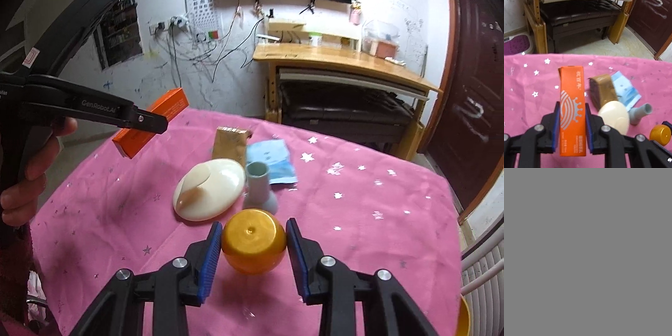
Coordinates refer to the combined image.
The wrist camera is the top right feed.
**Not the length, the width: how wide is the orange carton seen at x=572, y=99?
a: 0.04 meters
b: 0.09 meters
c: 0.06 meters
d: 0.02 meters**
d

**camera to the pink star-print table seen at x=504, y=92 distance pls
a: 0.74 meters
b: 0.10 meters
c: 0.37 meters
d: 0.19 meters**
d

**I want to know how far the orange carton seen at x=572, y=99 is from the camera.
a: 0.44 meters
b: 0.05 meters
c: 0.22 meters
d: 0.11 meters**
d

